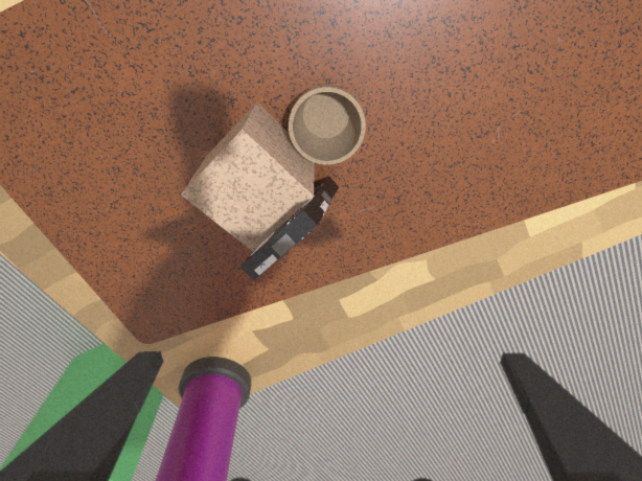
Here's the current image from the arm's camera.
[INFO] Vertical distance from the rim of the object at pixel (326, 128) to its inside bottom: 4.0 cm
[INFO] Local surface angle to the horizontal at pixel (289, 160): 90°
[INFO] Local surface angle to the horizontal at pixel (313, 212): 89°
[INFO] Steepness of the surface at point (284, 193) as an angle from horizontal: 0°
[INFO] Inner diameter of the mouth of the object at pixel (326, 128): 5.5 cm
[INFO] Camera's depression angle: 60°
